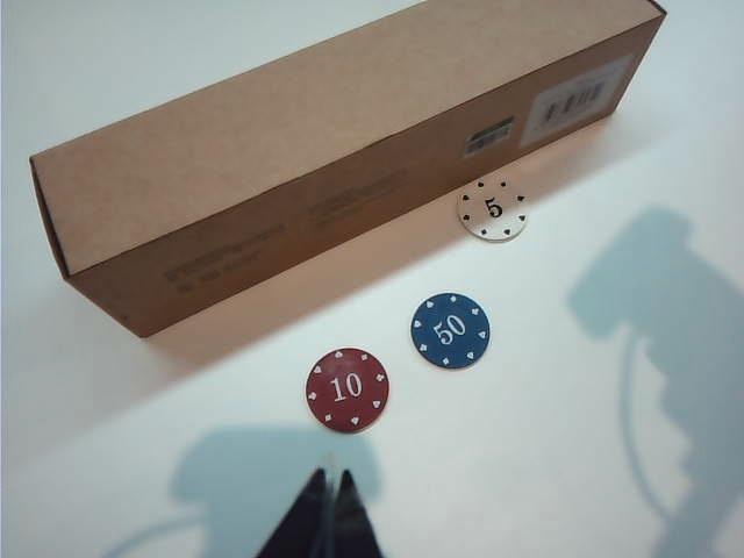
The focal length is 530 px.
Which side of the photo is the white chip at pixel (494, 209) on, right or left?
right

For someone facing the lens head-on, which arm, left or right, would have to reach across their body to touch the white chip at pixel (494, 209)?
right

